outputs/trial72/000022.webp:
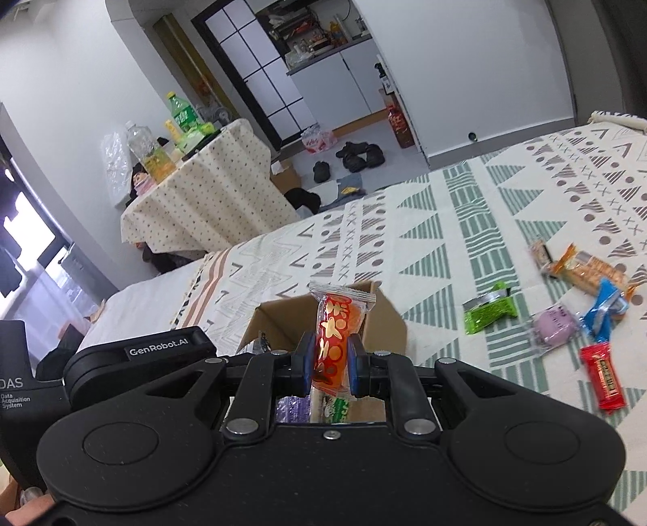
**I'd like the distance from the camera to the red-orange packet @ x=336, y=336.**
5.1 inches.

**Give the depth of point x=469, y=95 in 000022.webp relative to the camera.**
46.3 inches.

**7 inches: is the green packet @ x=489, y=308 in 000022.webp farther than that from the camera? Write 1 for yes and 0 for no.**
1

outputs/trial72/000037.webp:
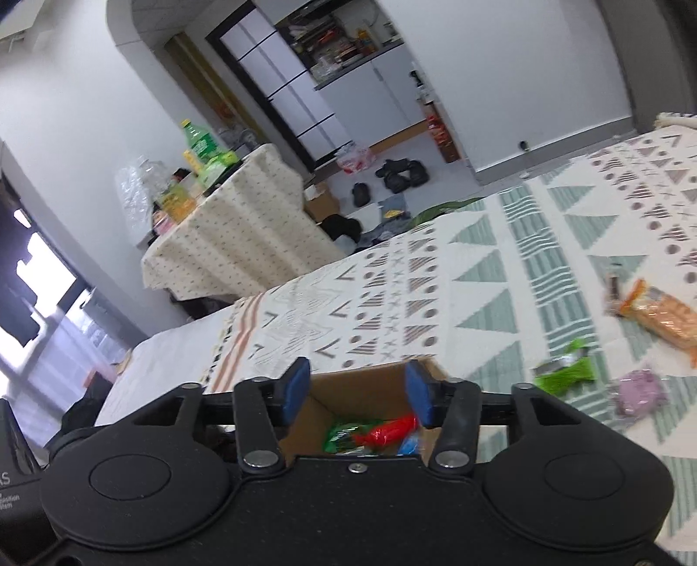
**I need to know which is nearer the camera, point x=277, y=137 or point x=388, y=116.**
Point x=388, y=116.

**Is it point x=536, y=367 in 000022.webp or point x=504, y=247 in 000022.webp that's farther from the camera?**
Point x=504, y=247 in 000022.webp.

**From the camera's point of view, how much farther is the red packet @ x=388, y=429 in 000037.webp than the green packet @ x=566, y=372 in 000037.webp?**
2.0 inches.

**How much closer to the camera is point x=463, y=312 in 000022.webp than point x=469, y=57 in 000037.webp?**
28.2 inches.

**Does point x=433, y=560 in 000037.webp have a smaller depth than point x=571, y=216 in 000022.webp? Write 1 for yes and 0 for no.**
1

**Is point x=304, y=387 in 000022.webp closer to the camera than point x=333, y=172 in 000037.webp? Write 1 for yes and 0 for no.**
1

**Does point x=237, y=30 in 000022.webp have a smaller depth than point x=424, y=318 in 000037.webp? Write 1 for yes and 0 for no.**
0

